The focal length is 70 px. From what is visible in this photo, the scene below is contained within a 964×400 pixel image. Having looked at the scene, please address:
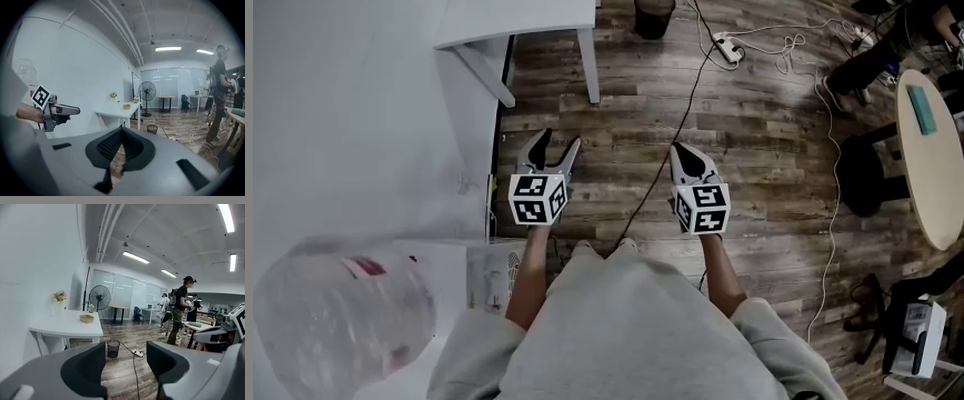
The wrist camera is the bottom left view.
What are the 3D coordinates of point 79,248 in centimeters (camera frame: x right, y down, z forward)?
(-97.8, -121.4, 138.4)

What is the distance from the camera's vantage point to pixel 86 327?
0.598 metres

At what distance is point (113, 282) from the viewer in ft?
12.521

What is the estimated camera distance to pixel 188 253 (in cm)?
257.3

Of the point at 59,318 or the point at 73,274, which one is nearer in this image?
the point at 59,318

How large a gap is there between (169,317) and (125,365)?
1347 mm

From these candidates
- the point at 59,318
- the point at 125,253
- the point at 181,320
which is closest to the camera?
the point at 59,318

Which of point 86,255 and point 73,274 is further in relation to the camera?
point 86,255

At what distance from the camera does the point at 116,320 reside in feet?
12.020

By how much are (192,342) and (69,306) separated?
278.5 centimetres

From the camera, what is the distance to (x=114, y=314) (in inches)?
130.33

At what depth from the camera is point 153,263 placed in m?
3.993

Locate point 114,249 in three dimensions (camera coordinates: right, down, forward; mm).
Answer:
(-426, -2593, 3253)

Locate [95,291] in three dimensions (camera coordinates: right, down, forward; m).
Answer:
(-0.892, -0.357, 2.361)

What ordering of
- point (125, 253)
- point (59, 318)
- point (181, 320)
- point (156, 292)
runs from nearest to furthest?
point (59, 318) < point (181, 320) < point (125, 253) < point (156, 292)

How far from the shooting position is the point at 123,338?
1953 millimetres

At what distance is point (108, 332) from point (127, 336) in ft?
1.951

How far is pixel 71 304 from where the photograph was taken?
1585mm

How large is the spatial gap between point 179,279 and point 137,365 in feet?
19.126

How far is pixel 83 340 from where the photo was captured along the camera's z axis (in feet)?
5.119

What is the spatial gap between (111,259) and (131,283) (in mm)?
1685

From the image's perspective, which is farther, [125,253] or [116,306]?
[116,306]

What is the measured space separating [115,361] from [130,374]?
35.1 centimetres
